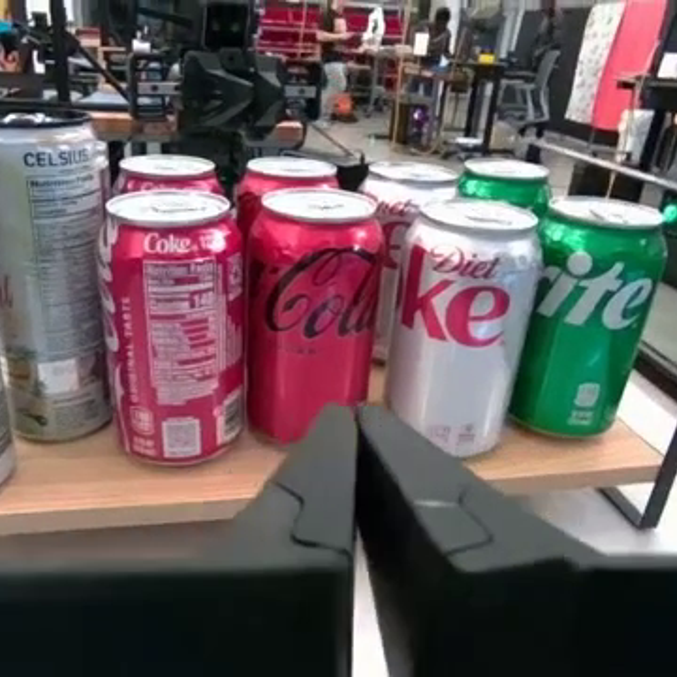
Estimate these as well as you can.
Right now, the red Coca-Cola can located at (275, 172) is 27.0 cm from the gripper tips.
